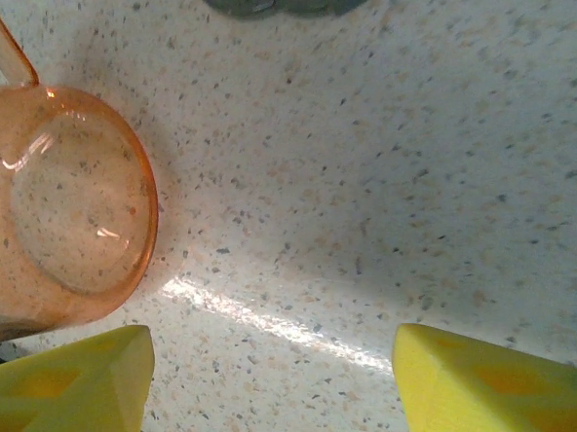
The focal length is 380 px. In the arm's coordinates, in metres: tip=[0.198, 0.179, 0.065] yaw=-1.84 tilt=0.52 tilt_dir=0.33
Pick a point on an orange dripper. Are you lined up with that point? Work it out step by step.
Orange dripper: at (60, 198)
Where the gripper would land: (316, 286)
Gap right in the image ≈ -0.115 m
Gap up in the image ≈ 0.035 m
Image right, in the arm's axes = (cos(yaw), sin(yaw)) = (cos(-1.84), sin(-1.84)) = (-0.266, -0.964)
Image up, in the arm's axes = (-sin(yaw), cos(yaw)) = (0.964, -0.266)
Move = gap right × image right + gap up × image up = -0.115 × (-0.266, -0.964) + 0.035 × (0.964, -0.266) = (0.064, 0.102) m
Goal = tip + move = (0.198, 0.179) + (0.064, 0.102) = (0.262, 0.281) m
Distance to move = √(0.064² + 0.102²) = 0.120 m
Lined up (within 0.02 m)? 0.120 ≥ 0.02, so no
